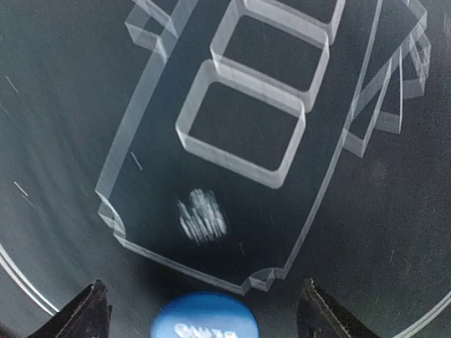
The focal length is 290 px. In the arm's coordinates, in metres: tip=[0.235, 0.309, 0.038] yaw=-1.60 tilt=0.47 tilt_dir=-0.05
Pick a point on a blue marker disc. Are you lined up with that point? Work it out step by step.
Blue marker disc: pixel (203, 323)
Spot straight below the gripper: (203, 280)
Offset right in the picture ≈ -0.001 m
Offset up in the picture ≈ -0.016 m
Picture right, in the arm's axes = (cos(yaw), sin(yaw)) = (cos(-1.60), sin(-1.60)) = (-0.029, -1.000)
Picture up, in the arm's axes = (-sin(yaw), cos(yaw)) = (1.000, -0.029)
Move = offset right * picture right + offset up * picture up = -0.001 * (-0.029, -1.000) + (-0.016) * (1.000, -0.029) = (-0.016, 0.001) m
Goal = tip + move = (0.235, 0.309) + (-0.016, 0.001) = (0.219, 0.310) m
Length of the move = sqrt((-0.016)^2 + 0.001^2) = 0.016 m
Lined up (within 0.02 m)? 0.016 < 0.02, so yes
